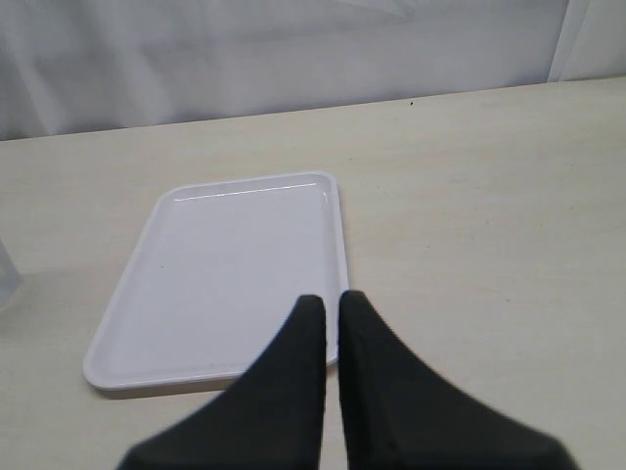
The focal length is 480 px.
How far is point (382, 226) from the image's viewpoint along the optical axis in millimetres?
436

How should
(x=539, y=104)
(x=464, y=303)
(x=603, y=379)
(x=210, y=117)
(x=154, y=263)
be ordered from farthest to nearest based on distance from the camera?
(x=210, y=117) > (x=539, y=104) > (x=154, y=263) > (x=464, y=303) > (x=603, y=379)

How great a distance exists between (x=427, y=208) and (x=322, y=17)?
0.331m

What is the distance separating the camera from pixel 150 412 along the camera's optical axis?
30.7cm

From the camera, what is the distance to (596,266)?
362 millimetres

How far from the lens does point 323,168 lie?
1.792ft

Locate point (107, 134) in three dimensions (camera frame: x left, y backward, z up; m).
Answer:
(0.306, -0.727, 0.121)

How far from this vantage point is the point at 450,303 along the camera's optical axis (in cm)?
34.8

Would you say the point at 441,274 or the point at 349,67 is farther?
the point at 349,67

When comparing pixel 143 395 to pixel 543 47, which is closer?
pixel 143 395

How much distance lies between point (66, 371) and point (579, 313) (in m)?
0.356

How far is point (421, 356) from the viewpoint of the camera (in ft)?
1.024

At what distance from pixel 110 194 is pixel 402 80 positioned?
0.417 meters

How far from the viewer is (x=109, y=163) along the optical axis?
63.8 cm

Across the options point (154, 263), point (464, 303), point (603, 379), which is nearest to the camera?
point (603, 379)

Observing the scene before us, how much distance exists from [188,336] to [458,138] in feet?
1.253

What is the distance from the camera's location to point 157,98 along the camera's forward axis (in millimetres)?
726

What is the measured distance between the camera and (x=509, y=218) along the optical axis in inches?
16.68

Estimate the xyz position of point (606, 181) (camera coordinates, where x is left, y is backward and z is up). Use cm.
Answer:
(-27.5, -45.4, 3.2)

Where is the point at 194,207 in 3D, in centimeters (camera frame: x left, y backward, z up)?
(12.4, -50.8, 0.9)

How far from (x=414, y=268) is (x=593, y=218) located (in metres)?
0.163

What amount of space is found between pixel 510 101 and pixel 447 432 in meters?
0.655

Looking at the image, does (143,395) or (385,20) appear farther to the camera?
(385,20)
